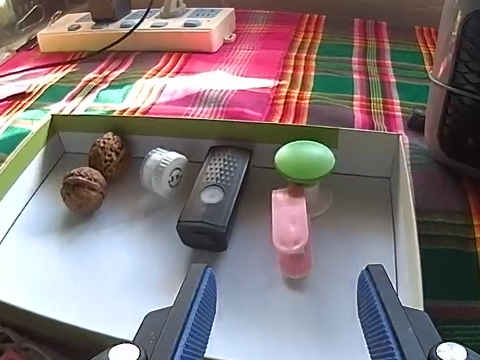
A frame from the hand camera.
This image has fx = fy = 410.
If a box is put right beside the black remote on its left-hand side in the picture, is it horizontally closer to the pink clip than the black remote is?
=> No.
Swinging the camera left or right: which one points it more away from the tray at x=408, y=219?
=> Left.
In the picture, is moving to the tray at x=408, y=219 from the centre a move towards or away from the left edge?
=> Away from.
To have a horizontal scan of the image reach the black remote only after the green knob, should it begin at the left or right edge?
=> Right.
